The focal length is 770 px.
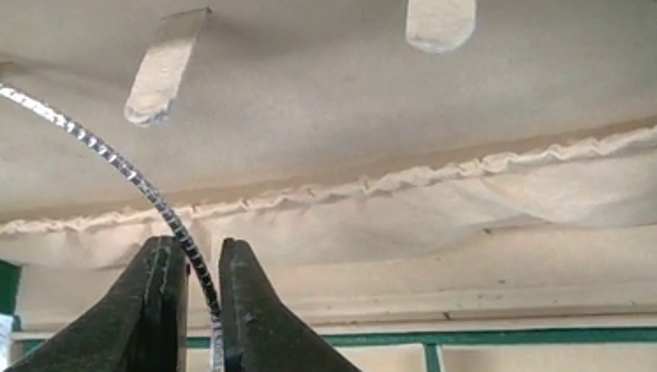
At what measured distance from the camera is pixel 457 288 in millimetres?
206

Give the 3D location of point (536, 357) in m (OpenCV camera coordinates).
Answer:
(0.051, 0.043, 0.201)

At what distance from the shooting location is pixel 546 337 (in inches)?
7.80

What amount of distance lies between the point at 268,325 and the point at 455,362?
12.0cm

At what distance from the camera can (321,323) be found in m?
0.22

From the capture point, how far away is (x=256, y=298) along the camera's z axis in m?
0.11

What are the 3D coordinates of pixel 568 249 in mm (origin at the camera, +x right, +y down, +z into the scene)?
(57, 15, 192)

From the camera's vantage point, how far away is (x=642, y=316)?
0.19 meters

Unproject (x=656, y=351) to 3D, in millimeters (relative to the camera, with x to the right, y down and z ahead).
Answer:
(75, 38, 189)

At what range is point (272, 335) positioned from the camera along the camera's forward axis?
9.5 centimetres

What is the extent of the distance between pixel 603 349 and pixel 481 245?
3.7 centimetres

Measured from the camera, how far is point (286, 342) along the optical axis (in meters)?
0.09

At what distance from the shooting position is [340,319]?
0.725ft

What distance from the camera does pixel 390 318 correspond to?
215mm
